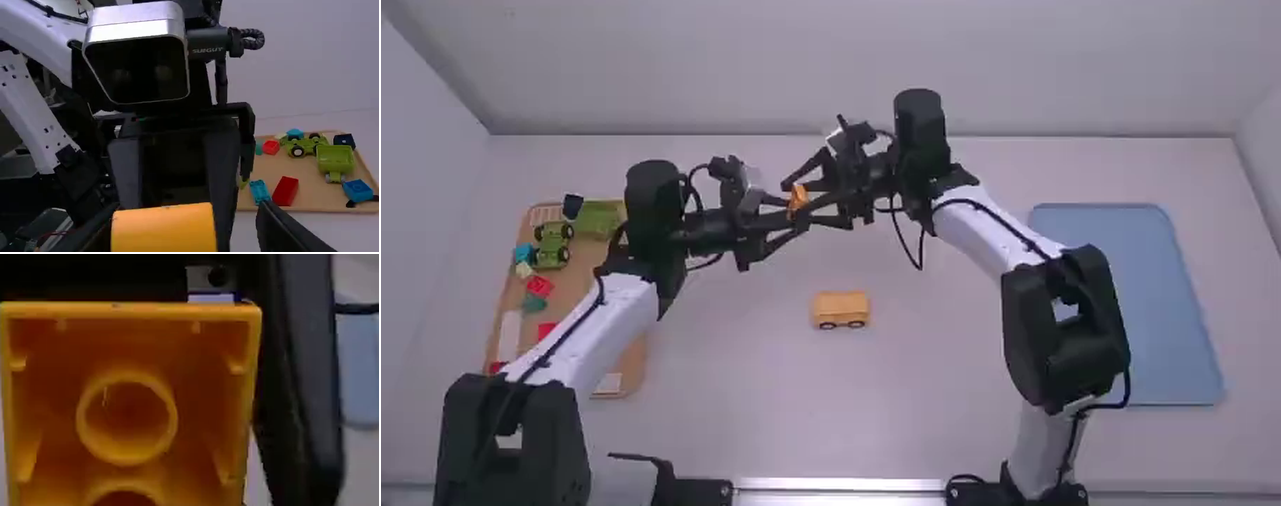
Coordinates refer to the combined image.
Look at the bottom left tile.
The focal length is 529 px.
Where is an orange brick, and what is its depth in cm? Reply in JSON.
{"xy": [125, 475], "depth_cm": 7.1}
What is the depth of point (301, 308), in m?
0.07
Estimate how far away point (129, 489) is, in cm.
7.0
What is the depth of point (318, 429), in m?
0.06
